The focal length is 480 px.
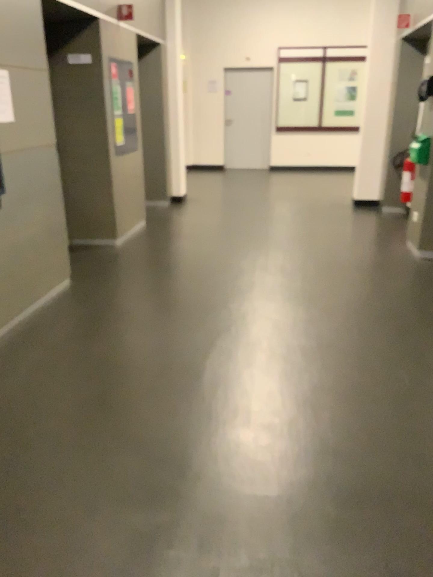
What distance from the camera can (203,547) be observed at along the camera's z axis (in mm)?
1604

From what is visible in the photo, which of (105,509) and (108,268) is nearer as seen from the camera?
(105,509)

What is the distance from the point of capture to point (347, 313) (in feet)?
11.1

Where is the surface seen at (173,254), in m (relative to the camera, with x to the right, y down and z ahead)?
(-0.41, -0.27, 4.69)

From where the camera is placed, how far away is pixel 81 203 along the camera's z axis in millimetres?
4836

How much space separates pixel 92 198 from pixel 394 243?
3.09 meters

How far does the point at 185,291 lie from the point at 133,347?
3.16ft

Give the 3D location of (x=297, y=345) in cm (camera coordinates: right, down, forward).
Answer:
(50, 38, 295)

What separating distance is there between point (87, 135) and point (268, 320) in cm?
270

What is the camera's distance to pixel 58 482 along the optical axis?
6.16ft

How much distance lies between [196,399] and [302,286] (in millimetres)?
1728

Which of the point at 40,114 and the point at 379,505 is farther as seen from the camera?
the point at 40,114

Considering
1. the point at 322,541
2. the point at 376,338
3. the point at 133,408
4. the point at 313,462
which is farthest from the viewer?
the point at 376,338

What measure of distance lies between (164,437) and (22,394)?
2.69ft

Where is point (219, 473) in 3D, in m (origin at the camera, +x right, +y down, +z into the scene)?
(0.01, 0.76, 1.93)

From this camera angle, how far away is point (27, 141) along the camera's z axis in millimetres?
3105

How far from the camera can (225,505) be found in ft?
5.83

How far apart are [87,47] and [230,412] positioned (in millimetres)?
3687

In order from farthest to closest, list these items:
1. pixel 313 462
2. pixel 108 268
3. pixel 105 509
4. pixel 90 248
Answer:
pixel 90 248 > pixel 108 268 > pixel 313 462 > pixel 105 509

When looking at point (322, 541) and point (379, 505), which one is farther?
point (379, 505)

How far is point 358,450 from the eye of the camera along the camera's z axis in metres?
2.06

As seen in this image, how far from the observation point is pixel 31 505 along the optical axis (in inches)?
70.0

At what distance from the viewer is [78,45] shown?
171 inches
